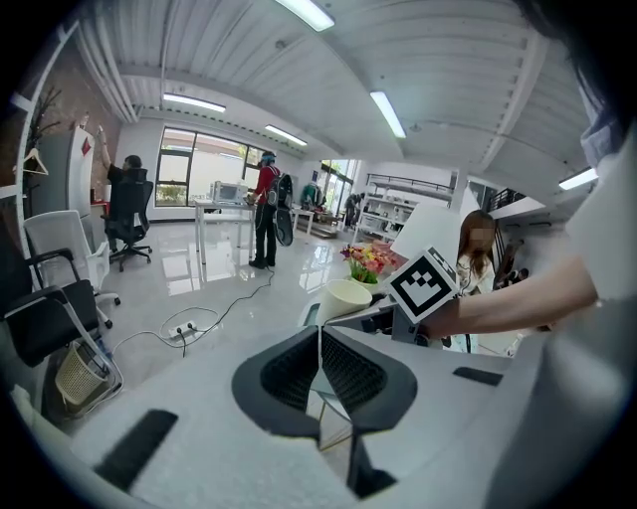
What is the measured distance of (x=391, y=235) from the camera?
3.336m

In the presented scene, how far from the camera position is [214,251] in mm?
2109

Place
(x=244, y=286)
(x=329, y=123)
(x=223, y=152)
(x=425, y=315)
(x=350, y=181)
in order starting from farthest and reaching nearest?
1. (x=350, y=181)
2. (x=223, y=152)
3. (x=329, y=123)
4. (x=244, y=286)
5. (x=425, y=315)

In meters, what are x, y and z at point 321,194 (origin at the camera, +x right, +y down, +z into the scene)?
(0.132, -2.255, 5.536)

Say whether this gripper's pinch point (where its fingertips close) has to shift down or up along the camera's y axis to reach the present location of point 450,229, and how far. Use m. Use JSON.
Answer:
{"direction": "up", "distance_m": 0.122}

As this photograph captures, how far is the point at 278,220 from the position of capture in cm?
170.6

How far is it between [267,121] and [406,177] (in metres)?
5.418

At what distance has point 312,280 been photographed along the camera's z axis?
1915 mm

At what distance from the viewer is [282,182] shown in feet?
5.310

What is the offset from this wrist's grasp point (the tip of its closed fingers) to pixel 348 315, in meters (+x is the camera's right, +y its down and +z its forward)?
(0.037, 0.040, 0.101)

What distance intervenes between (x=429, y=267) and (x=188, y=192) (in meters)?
5.212

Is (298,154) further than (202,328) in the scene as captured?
Yes

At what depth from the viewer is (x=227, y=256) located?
80.13 inches

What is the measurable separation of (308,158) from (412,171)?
13.611 feet

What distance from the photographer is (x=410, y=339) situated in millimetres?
151

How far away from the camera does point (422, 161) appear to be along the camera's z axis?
9.621ft

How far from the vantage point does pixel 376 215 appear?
137.61 inches

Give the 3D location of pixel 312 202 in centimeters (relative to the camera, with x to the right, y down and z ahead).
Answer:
(-24.7, -194.0, 555.5)

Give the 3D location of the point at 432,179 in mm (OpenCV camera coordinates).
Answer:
(4413, -2863, 4670)

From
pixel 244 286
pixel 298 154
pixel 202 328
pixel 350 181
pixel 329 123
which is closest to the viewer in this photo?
pixel 202 328

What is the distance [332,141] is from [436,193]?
3022 millimetres

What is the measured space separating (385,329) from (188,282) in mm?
1825

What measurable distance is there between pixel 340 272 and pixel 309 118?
11.048 feet

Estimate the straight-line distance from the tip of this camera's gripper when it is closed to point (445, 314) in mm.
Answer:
156

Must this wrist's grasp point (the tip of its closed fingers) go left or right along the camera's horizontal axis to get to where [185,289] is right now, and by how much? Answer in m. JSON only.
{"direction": "left", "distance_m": 1.301}

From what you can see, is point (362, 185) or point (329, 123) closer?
point (329, 123)

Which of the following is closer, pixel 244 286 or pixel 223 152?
pixel 244 286
